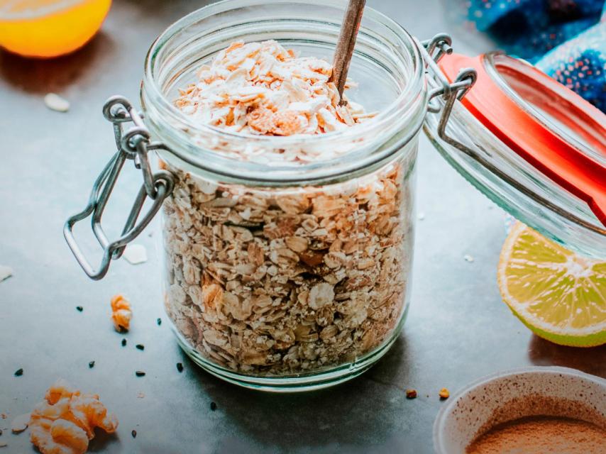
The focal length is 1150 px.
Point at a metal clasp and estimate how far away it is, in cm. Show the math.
Position in the image: (107, 180)
Opposite edges: (96, 279), (140, 115)
Size in pixels = √((140 - 96)² + (279 - 115)²) = 170 px
Physical size ≈ 5.3 cm
Depth = focal length × physical size / size in pixels = 1150 × 5.3 / 170 = 35.9 cm
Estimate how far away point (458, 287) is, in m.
0.44
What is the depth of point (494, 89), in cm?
38.5
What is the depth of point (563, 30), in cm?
54.6
